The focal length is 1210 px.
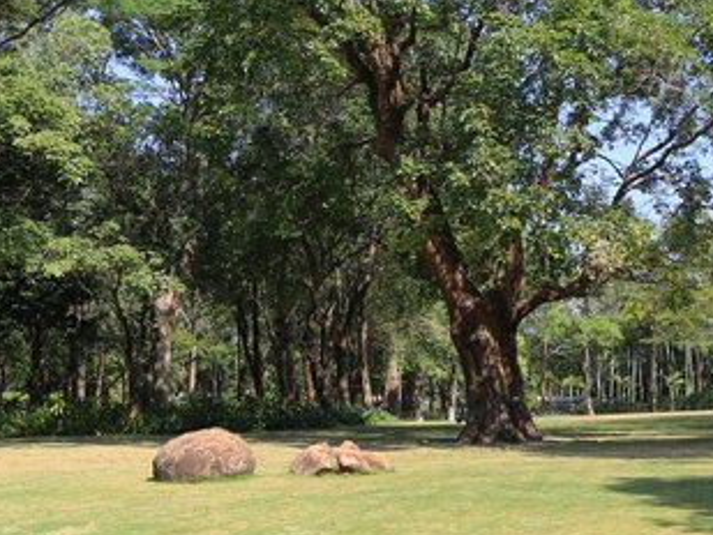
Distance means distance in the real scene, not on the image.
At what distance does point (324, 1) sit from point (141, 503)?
955cm

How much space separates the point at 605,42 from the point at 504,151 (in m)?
2.57

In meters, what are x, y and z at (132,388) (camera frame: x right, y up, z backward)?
(-6.22, -3.36, -35.72)

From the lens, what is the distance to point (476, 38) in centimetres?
2112

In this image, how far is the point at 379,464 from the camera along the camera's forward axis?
16498 millimetres

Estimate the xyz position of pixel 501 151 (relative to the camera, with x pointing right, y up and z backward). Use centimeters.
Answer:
(225, 180, -1847)

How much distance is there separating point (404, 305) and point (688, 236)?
52.6 ft

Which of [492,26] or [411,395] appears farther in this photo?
[411,395]

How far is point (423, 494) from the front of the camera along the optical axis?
43.7ft

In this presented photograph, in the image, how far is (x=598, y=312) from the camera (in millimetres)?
61740

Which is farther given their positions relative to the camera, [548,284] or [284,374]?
[284,374]

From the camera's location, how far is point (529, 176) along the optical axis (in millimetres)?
19232

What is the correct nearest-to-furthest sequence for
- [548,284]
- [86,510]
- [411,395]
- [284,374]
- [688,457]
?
[86,510]
[688,457]
[548,284]
[284,374]
[411,395]

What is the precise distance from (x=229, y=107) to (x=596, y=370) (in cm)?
4447

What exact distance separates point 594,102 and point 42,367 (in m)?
26.2

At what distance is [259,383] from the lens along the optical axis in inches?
1400

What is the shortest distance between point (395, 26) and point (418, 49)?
105 centimetres

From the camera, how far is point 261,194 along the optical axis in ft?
84.2

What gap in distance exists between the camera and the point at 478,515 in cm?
1134

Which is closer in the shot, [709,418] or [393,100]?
[393,100]

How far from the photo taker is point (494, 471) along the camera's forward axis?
1617 centimetres

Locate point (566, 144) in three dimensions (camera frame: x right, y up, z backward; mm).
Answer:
(3328, 1951, -18824)

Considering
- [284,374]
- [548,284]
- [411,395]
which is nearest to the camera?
[548,284]
